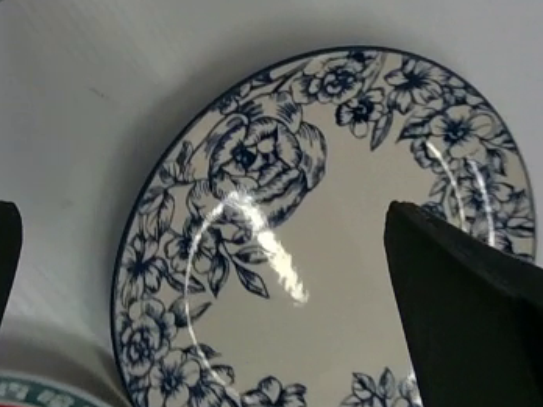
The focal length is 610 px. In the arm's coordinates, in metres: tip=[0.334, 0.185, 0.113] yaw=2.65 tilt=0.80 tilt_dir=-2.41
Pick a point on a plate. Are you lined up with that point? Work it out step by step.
Plate: pixel (262, 359)
Going straight down, the gripper lands at: (121, 150)
Gap right in the image ≈ 0.064 m
Gap up in the image ≈ -0.104 m
Image right, in the arm's axes = (cos(yaw), sin(yaw)) = (cos(2.65), sin(2.65)) = (-0.882, 0.472)
Image up, in the arm's axes = (-sin(yaw), cos(yaw)) = (-0.472, -0.882)
Move = gap right × image right + gap up × image up = 0.064 × (-0.882, 0.472) + (-0.104) × (-0.472, -0.882) = (-0.007, 0.122) m
Goal = tip + move = (0.334, 0.185) + (-0.007, 0.122) = (0.327, 0.307) m
Length of the move = √((-0.007)² + 0.122²) = 0.122 m
Lined up (within 0.02 m)? 0.122 ≥ 0.02, so no
